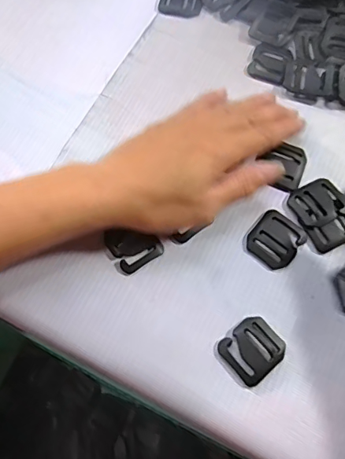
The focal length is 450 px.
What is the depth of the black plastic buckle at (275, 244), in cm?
29.6
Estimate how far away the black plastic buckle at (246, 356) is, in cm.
27.0
